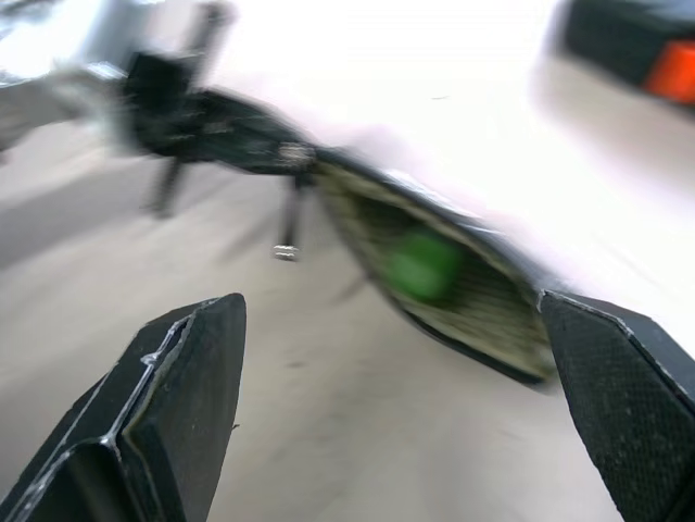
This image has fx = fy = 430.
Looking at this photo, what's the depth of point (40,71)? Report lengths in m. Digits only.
0.20
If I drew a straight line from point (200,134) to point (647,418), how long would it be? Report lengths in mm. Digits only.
242
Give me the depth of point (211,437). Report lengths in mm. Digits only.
75
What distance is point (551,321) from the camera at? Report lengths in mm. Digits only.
95
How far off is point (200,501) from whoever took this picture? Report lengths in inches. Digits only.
3
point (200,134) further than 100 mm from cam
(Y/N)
Y
